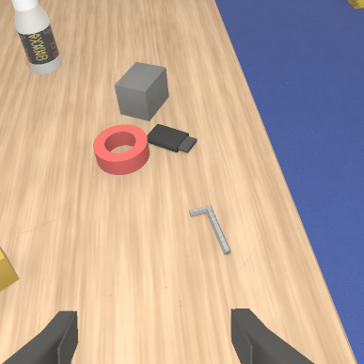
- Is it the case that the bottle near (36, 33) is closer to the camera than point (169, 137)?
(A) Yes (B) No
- B
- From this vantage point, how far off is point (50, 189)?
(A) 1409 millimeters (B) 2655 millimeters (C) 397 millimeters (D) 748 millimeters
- C
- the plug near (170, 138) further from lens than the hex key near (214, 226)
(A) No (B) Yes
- B
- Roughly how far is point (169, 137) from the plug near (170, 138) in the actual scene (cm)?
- 0.2 centimeters
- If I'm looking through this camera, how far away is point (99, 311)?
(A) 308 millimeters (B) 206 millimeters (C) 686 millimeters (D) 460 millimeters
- A
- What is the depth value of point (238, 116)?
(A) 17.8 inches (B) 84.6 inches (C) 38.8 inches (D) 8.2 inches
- A
